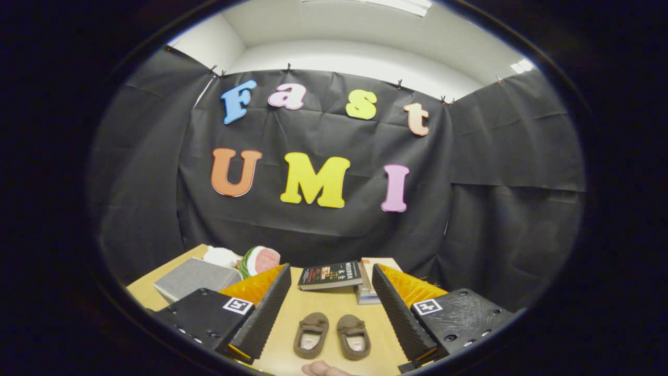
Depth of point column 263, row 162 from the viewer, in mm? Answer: 878
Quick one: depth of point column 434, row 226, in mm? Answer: 923
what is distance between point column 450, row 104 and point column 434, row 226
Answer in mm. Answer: 1046
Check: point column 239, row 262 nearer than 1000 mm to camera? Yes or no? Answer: Yes
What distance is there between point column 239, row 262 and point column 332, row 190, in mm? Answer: 637
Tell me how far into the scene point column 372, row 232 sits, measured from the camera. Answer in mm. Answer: 921
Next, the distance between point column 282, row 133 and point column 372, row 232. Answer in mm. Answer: 829
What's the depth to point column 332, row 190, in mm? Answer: 908
